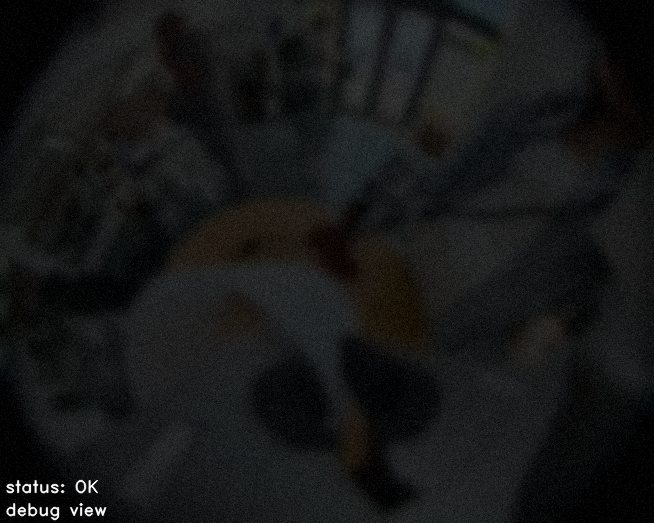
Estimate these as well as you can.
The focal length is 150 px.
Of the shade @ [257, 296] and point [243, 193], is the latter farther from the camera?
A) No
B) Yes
B
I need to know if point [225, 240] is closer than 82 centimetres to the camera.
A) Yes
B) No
A
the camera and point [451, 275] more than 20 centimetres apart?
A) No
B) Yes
B
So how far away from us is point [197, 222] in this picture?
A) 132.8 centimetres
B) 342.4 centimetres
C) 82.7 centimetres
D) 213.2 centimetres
A
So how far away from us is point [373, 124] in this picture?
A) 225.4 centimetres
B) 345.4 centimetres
A
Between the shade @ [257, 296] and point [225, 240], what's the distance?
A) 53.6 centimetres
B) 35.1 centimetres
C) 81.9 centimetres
A
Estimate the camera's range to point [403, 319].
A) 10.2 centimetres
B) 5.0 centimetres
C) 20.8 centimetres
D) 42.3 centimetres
D
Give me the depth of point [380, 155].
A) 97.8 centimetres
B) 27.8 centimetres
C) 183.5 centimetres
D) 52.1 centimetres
C
